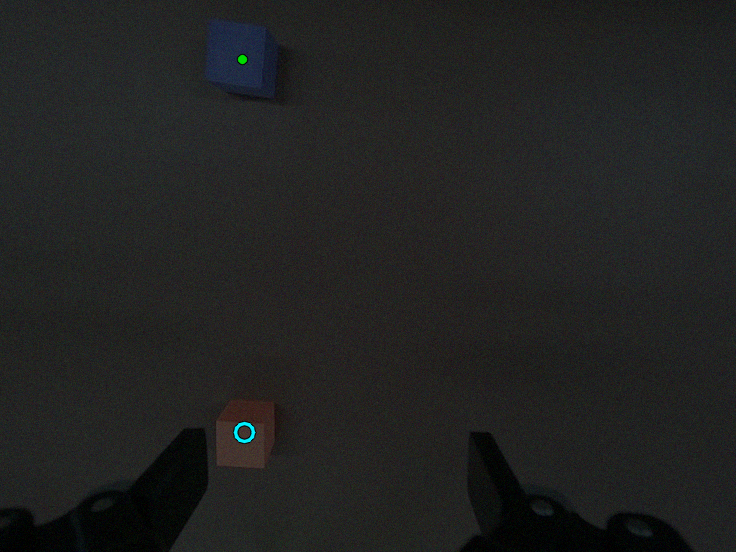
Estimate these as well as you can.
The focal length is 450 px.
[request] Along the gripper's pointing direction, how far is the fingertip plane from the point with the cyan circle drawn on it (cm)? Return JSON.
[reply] {"result_cm": 37}
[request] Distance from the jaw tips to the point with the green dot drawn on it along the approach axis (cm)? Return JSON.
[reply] {"result_cm": 33}
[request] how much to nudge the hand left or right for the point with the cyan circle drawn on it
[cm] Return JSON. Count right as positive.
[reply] {"right_cm": -14}
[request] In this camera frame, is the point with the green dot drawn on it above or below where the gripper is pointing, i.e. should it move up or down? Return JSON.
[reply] {"result": "up"}
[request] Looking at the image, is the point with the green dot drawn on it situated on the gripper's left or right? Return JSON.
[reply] {"result": "left"}
